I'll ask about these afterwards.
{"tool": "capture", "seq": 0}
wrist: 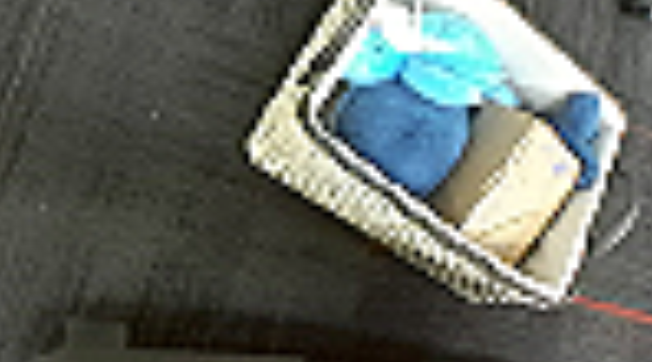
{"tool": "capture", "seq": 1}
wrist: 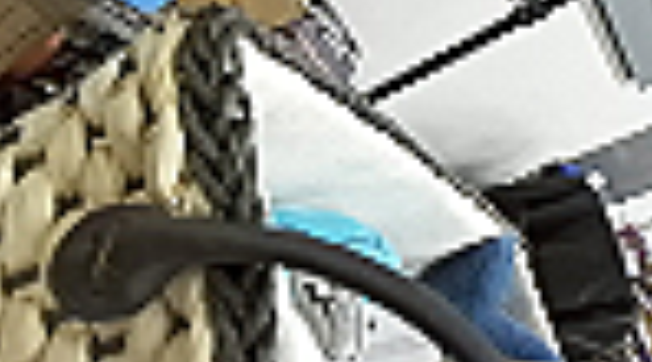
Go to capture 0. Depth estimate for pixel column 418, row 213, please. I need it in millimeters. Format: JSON {"result_mm": 609}
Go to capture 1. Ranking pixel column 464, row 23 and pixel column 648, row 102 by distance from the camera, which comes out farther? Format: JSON {"result": "pixel column 648, row 102"}
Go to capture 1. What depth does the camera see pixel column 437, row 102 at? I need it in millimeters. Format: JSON {"result_mm": 1677}
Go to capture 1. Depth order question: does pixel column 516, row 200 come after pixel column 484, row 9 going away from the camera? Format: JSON {"result": true}
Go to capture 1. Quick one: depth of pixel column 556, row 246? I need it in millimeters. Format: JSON {"result_mm": 1523}
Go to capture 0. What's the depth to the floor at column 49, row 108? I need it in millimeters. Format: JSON {"result_mm": 647}
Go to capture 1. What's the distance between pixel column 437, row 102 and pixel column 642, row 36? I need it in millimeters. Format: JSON {"result_mm": 560}
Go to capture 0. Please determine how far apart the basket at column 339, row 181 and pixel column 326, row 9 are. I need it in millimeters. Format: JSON {"result_mm": 277}
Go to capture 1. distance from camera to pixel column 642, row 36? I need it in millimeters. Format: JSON {"result_mm": 1413}
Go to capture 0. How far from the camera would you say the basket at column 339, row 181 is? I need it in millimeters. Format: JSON {"result_mm": 632}
